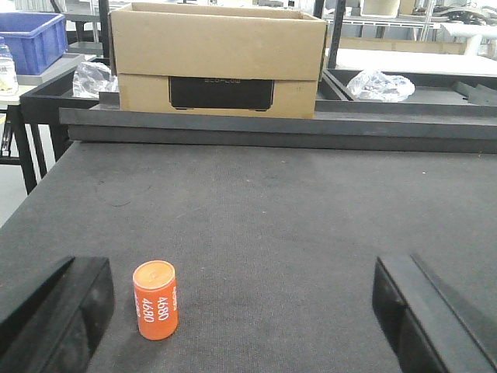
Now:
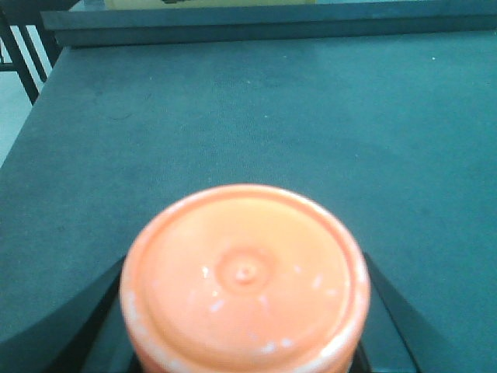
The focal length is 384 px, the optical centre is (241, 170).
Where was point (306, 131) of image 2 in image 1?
[303, 229]
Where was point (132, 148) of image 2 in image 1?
[126, 234]
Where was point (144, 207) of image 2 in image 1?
[129, 293]
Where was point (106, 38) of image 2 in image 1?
[116, 135]
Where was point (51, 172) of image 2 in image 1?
[38, 252]
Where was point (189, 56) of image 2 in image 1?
[192, 155]
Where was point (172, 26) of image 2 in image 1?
[180, 129]
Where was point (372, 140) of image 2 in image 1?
[370, 241]
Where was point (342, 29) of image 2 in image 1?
[337, 142]
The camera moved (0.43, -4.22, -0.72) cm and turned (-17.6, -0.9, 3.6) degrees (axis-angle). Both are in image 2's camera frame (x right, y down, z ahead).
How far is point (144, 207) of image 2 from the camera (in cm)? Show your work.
Same point in image 1: (129, 293)
Lens distortion: small
Without the rotation = (129, 293) rotated by (17.6, 0.9, -3.6) degrees = (145, 177)
Parallax in y = 177 - 207 = -30 px
Pixels from centre = 177 - 170 = 7 px
Depth = (focal length · move down - pixels from centre · move ahead) / parallax = (384 · (-4.22) - 7 · (-0.72)) / (-30) = (-1620.48 - (-5.04)) / (-30) = -1615.44 / (-30) = 53.8 cm
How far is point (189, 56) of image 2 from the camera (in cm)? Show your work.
Same point in image 1: (192, 155)
Lens distortion: small
Without the rotation = (192, 155) rotated by (17.6, 0.9, -3.6) degrees = (191, 35)
Parallax in y = 35 - 56 = -21 px
Pixels from centre = 35 - 170 = -135 px
Depth = (focal length · move down - pixels from centre · move ahead) / parallax = (384 · (-4.22) - (-135) · (-0.72)) / (-21) = (-1620.48 - 97.2) / (-21) = -1717.68 / (-21) = 81.8 cm
